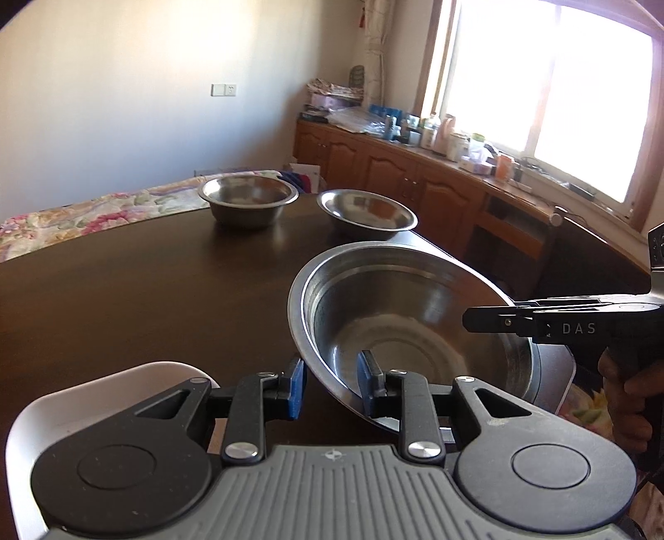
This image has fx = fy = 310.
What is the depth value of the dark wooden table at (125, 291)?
242 mm
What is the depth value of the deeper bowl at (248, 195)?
412 mm
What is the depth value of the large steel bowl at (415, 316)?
235 mm
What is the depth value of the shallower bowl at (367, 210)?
444 mm
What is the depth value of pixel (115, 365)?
180 mm
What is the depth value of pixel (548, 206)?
1071 mm
